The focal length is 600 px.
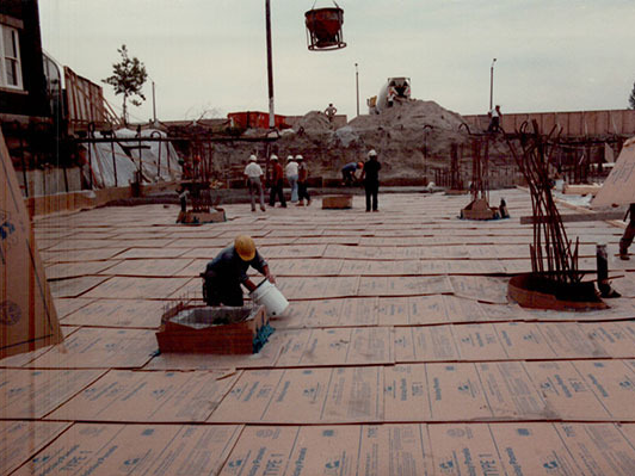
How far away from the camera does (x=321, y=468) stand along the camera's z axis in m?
2.82

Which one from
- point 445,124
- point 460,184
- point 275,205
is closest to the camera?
point 275,205

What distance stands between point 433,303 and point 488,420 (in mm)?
2414

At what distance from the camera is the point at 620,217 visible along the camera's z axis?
1012 centimetres

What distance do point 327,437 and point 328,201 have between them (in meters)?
11.6

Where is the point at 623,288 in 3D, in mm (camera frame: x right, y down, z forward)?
(3009, 493, 5823)

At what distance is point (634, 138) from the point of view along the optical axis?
590 centimetres

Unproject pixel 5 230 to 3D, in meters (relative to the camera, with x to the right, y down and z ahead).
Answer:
(-1.16, -0.03, 2.25)

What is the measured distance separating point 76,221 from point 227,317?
9.82 meters

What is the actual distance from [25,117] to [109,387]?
1230cm

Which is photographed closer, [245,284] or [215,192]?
[245,284]

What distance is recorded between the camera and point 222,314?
478 cm

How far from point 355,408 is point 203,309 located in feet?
5.91

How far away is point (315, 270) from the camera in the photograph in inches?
285

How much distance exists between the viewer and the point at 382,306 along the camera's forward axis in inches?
221

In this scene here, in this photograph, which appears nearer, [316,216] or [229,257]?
[229,257]

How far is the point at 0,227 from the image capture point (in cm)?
223

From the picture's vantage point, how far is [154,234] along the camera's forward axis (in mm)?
10666

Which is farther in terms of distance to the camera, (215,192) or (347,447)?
(215,192)

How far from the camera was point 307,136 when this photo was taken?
1200 inches

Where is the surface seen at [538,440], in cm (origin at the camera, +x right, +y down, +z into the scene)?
(110, 101, 297)

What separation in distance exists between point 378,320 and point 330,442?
2166 millimetres

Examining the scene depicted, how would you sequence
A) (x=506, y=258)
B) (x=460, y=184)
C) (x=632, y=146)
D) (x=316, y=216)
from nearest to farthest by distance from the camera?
(x=632, y=146) < (x=506, y=258) < (x=316, y=216) < (x=460, y=184)
